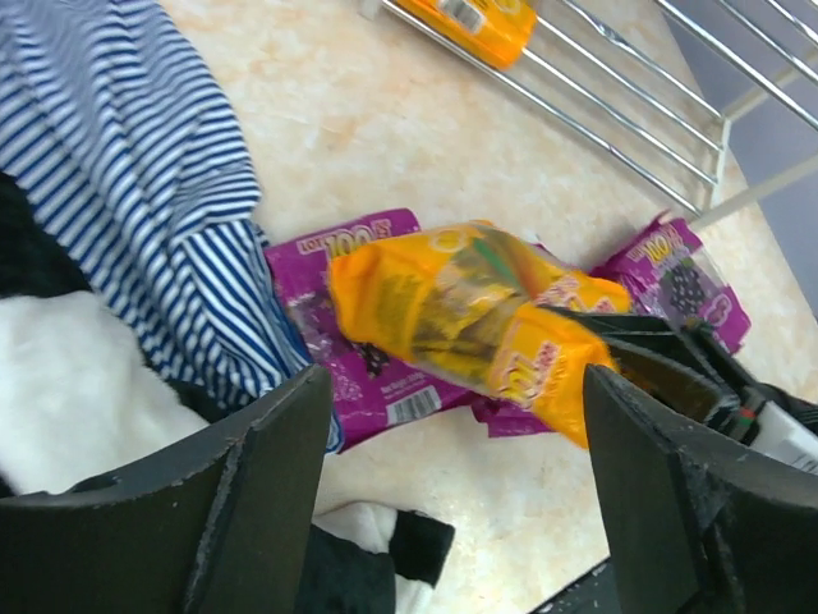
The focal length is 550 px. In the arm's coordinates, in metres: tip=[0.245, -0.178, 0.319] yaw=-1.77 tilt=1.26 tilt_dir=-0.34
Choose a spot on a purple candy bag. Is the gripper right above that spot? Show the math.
Purple candy bag: pixel (386, 395)
Going straight down, the gripper lands at: (293, 464)
Error right in the image: about 0.052 m
Error up in the image: about 0.045 m
Image right, in the arm's axes = (cos(yaw), sin(yaw)) = (cos(-1.77), sin(-1.77)) = (-0.198, -0.980)
Image up, in the arm's axes = (-sin(yaw), cos(yaw)) = (0.980, -0.198)
Move = error right * image right + error up * image up = 0.052 * (-0.198, -0.980) + 0.045 * (0.980, -0.198) = (0.034, -0.060) m
Goal = tip + move = (0.245, -0.178) + (0.034, -0.060) = (0.279, -0.238) m
Distance to move = sqrt(0.034^2 + (-0.060)^2) = 0.069 m
Lined up (within 0.02 m)? 0.069 >= 0.02, so no
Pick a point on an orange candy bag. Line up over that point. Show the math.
Orange candy bag: pixel (435, 288)
Going straight down, the gripper lands at: (293, 464)
Error right in the image: about 0.043 m
Error up in the image: about 0.082 m
Image right, in the arm's axes = (cos(yaw), sin(yaw)) = (cos(-1.77), sin(-1.77)) = (-0.198, -0.980)
Image up, in the arm's axes = (-sin(yaw), cos(yaw)) = (0.980, -0.198)
Move = error right * image right + error up * image up = 0.043 * (-0.198, -0.980) + 0.082 * (0.980, -0.198) = (0.072, -0.058) m
Goal = tip + move = (0.245, -0.178) + (0.072, -0.058) = (0.317, -0.236) m
Distance to move = sqrt(0.072^2 + (-0.058)^2) = 0.092 m
Lined up before moving (within 0.02 m)? 0.092 >= 0.02, so no
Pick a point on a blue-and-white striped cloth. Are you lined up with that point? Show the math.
Blue-and-white striped cloth: pixel (88, 96)
Going straight down, the gripper lands at: (293, 464)
Error right in the image: about -0.172 m
Error up in the image: about 0.236 m
Image right, in the arm's axes = (cos(yaw), sin(yaw)) = (cos(-1.77), sin(-1.77)) = (-0.198, -0.980)
Image up, in the arm's axes = (-sin(yaw), cos(yaw)) = (0.980, -0.198)
Move = error right * image right + error up * image up = -0.172 * (-0.198, -0.980) + 0.236 * (0.980, -0.198) = (0.265, 0.122) m
Goal = tip + move = (0.245, -0.178) + (0.265, 0.122) = (0.510, -0.056) m
Distance to move = sqrt(0.265^2 + 0.122^2) = 0.292 m
Lined up (within 0.02 m)? 0.292 >= 0.02, so no
